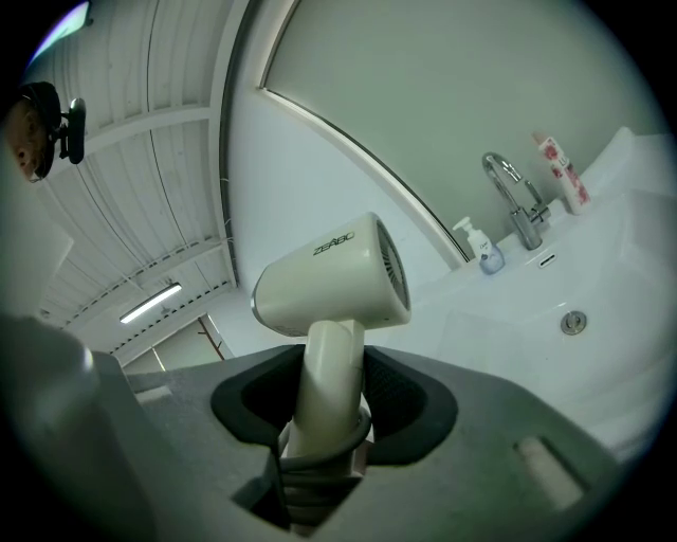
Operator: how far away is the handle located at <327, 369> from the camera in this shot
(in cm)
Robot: 7.9 centimeters
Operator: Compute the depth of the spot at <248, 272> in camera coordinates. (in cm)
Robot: 257.3 centimeters
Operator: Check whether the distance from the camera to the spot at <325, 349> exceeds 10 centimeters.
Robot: No
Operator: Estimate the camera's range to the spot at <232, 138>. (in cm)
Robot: 102.7 centimeters
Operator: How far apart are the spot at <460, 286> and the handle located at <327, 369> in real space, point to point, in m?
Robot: 0.526 meters
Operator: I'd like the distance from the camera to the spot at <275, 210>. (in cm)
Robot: 107.7 centimeters
